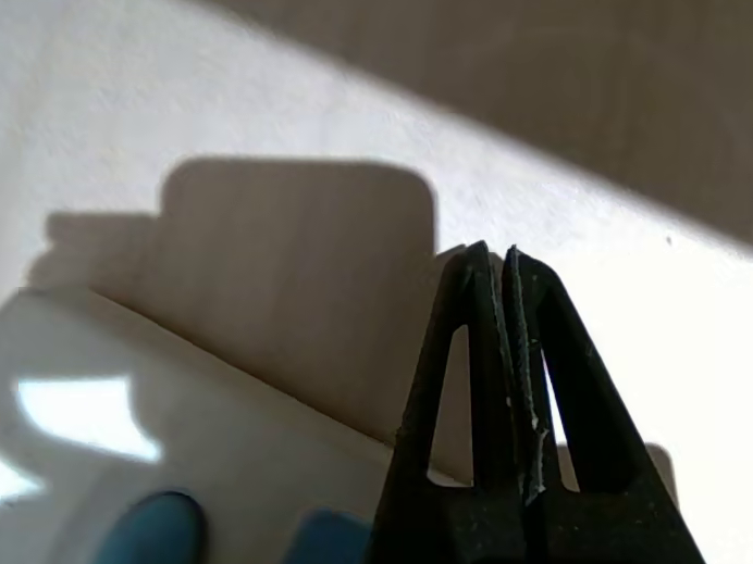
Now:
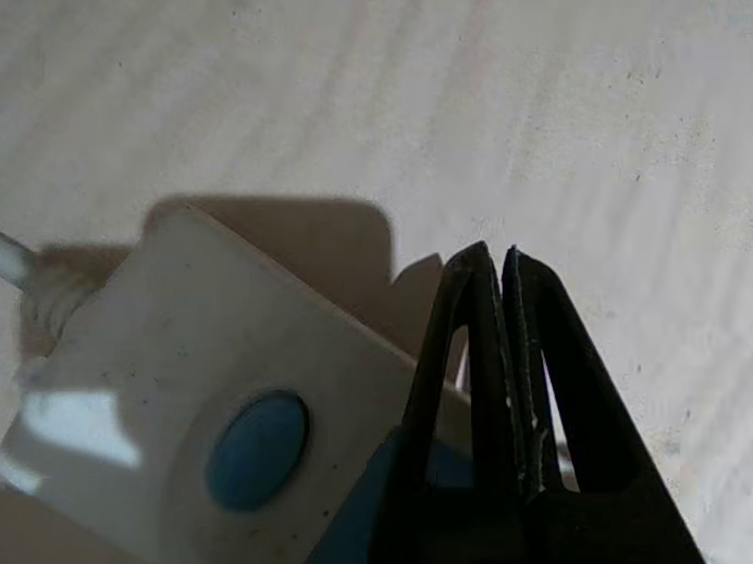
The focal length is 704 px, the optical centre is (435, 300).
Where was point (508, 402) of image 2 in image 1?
on the gripper
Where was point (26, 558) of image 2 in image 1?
out of view
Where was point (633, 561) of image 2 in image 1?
on the gripper
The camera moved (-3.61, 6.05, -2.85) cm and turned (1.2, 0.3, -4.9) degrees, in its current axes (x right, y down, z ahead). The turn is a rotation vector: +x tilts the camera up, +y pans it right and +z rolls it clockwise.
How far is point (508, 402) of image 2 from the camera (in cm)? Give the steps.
Match in image 1: it moves with the camera, so can't triangulate
Depth ~ 9.3 cm
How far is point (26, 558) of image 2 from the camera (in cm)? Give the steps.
Match in image 1: out of view, so can't triangulate
Depth ~ 13.0 cm
